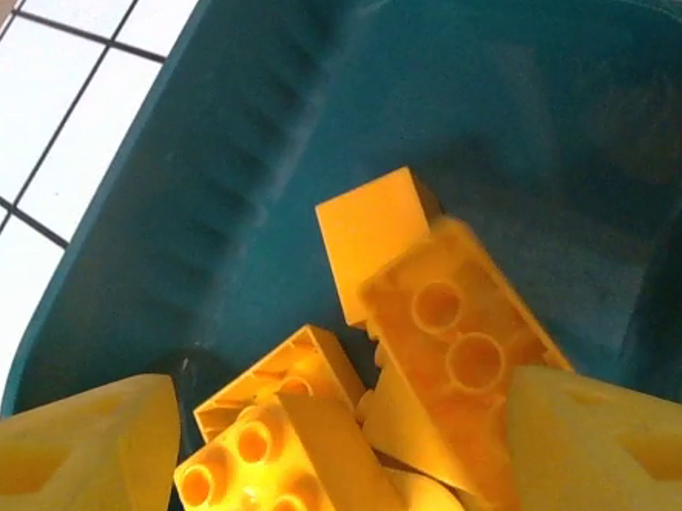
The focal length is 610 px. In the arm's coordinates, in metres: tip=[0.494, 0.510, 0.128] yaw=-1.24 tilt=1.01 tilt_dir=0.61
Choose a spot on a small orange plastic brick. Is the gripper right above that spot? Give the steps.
Small orange plastic brick: pixel (292, 473)
Where the gripper would land: (443, 433)
Offset right in the image ≈ -0.025 m
Offset up in the image ≈ -0.008 m
Image right, in the arm's axes = (cos(yaw), sin(yaw)) = (cos(-1.24), sin(-1.24)) = (0.325, -0.946)
Image up, in the arm's axes = (-sin(yaw), cos(yaw)) = (0.946, 0.325)
Move = offset right × image right + offset up × image up = -0.025 × (0.325, -0.946) + (-0.008) × (0.946, 0.325) = (-0.016, 0.021) m
Goal = tip + move = (0.494, 0.510) + (-0.016, 0.021) = (0.478, 0.531) m
Distance to move = √((-0.016)² + 0.021²) = 0.026 m
Lined up (within 0.02 m)? 0.026 ≥ 0.02, so no
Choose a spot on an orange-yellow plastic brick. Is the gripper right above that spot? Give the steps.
Orange-yellow plastic brick: pixel (368, 224)
Where the gripper would land: (443, 433)
Offset right in the image ≈ -0.018 m
Offset up in the image ≈ 0.059 m
Image right, in the arm's axes = (cos(yaw), sin(yaw)) = (cos(-1.24), sin(-1.24)) = (0.325, -0.946)
Image up, in the arm's axes = (-sin(yaw), cos(yaw)) = (0.946, 0.325)
Move = offset right × image right + offset up × image up = -0.018 × (0.325, -0.946) + 0.059 × (0.946, 0.325) = (0.050, 0.036) m
Goal = tip + move = (0.494, 0.510) + (0.050, 0.036) = (0.544, 0.546) m
Distance to move = √(0.050² + 0.036²) = 0.062 m
Lined up (within 0.02 m)? 0.062 ≥ 0.02, so no
